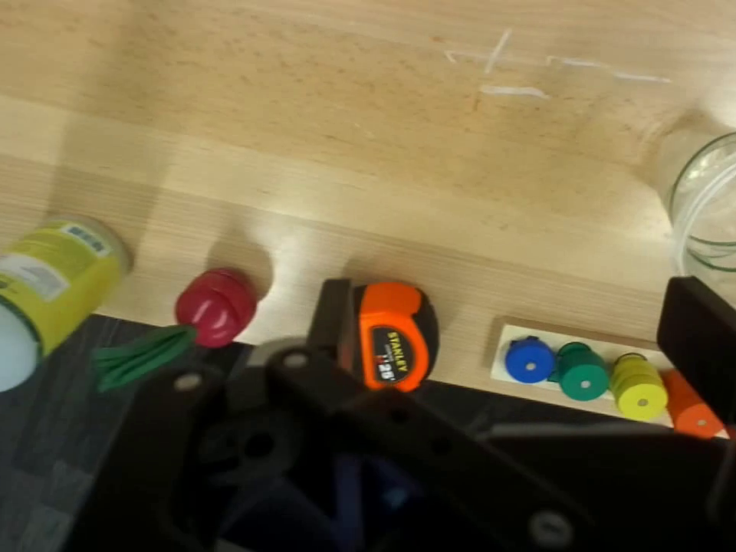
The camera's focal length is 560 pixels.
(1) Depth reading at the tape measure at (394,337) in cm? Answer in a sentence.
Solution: The range from the camera to the tape measure at (394,337) is 38.1 centimetres.
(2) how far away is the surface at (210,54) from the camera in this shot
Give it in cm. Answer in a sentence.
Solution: The surface at (210,54) lies at roughly 36.5 centimetres from the camera.
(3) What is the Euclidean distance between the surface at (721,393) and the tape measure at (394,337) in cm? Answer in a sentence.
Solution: The segment joining the surface at (721,393) and the tape measure at (394,337) has a length of 26.4 centimetres.
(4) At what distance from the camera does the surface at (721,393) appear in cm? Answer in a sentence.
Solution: From the lens, the surface at (721,393) is about 12.5 centimetres away.
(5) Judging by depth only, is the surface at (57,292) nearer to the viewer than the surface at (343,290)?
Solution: No
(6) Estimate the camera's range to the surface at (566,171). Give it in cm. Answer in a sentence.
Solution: The distance between the lens and the surface at (566,171) is 35.8 centimetres.
